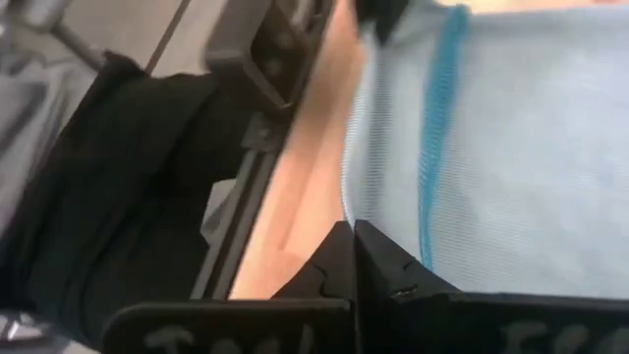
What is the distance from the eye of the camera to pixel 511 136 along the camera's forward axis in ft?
0.441

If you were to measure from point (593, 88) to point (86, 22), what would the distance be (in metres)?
2.698

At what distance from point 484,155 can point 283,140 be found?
100 mm

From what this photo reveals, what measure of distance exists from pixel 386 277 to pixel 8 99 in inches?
24.18

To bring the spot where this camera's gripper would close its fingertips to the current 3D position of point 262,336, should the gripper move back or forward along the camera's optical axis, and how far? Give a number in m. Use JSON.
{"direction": "back", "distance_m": 0.074}

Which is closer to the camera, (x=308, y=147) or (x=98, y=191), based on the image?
(x=308, y=147)

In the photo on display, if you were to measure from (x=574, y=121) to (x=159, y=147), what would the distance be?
49.1cm

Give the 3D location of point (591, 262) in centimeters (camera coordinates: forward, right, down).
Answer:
(11.0, 9.6, 2.9)

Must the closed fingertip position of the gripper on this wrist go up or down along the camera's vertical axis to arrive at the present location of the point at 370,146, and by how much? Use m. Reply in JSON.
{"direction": "up", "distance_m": 0.033}

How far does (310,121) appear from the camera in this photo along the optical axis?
0.177 meters

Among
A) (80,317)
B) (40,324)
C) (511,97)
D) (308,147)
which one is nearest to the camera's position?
(511,97)

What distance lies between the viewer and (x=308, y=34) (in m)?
0.201

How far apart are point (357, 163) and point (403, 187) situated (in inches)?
0.87

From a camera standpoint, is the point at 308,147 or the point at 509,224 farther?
the point at 308,147

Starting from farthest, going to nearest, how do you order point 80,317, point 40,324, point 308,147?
1. point 40,324
2. point 80,317
3. point 308,147

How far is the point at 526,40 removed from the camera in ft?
0.471

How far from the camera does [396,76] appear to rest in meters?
0.151

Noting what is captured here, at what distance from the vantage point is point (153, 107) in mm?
503

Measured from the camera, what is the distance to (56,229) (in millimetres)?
467

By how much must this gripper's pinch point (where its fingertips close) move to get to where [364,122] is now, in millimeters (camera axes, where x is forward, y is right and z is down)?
(35, 11, -44)

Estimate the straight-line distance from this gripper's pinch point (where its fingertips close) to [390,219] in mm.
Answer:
31

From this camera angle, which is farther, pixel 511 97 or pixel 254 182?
pixel 254 182

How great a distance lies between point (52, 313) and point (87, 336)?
7.5 centimetres

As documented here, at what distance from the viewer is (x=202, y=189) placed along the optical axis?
0.496m

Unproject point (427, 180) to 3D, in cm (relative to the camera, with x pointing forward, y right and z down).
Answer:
(13.6, 4.7, 0.1)

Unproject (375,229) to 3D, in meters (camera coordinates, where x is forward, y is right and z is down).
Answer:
(0.097, 0.018, 0.015)

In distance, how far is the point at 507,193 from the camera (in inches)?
5.00
